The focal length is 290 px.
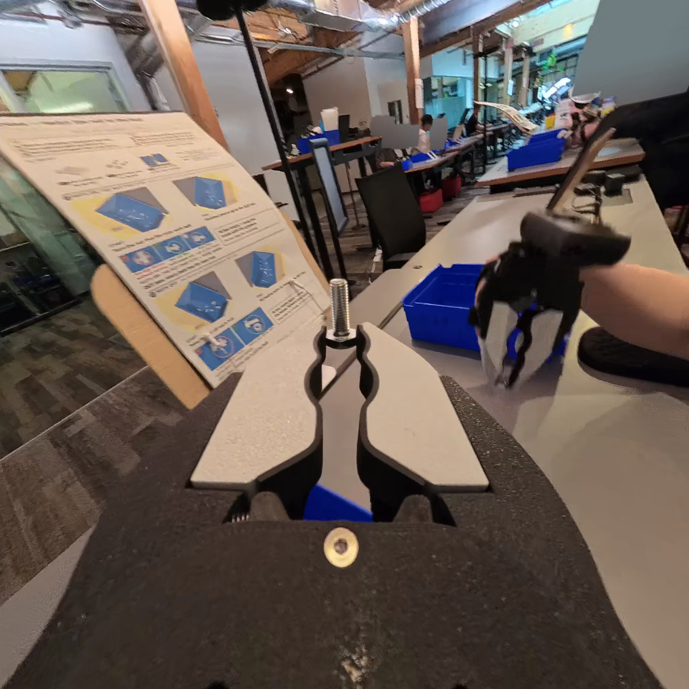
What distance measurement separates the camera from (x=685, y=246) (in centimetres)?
204.9

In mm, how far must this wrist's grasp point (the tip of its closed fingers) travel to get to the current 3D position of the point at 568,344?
577

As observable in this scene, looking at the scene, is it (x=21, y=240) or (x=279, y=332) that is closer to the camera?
(x=279, y=332)

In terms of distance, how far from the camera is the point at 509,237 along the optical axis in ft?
3.732

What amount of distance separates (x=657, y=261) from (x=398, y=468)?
42.95 inches

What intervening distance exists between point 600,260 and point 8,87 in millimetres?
4306

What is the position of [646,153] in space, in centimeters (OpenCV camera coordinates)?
(161.0, -102.1, 154.2)

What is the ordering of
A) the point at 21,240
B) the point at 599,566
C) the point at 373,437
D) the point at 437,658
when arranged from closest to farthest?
the point at 437,658, the point at 373,437, the point at 599,566, the point at 21,240

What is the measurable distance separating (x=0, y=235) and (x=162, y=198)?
6.019 meters

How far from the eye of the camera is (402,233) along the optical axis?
1.618 metres

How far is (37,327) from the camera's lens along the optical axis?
4550 millimetres

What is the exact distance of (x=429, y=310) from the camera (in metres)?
0.581

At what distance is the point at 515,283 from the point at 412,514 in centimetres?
29.8

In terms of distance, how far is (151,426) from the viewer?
5.886 feet

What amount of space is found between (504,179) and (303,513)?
206.1 centimetres

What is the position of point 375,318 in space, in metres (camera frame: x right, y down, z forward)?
(0.085, -0.071, 0.785)

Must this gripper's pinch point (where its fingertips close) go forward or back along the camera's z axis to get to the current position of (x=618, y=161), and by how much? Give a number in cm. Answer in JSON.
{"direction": "forward", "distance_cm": 129.5}

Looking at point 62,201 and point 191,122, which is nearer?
point 62,201

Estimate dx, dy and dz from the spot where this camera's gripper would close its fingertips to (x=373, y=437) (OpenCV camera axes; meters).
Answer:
(0.008, 0.032, -0.070)

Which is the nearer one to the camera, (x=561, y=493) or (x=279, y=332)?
(x=561, y=493)

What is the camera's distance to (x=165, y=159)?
1.434 feet

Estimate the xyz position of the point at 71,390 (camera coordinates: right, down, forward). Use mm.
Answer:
(-2338, 399, 2479)

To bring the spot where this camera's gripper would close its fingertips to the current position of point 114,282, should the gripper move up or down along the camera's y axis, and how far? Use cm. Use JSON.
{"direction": "up", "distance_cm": 6.5}

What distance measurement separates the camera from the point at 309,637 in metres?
0.040

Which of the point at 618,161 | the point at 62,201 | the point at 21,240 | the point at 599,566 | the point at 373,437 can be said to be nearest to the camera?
the point at 373,437

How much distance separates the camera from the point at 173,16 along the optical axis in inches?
86.20

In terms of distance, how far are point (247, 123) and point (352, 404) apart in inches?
232.24
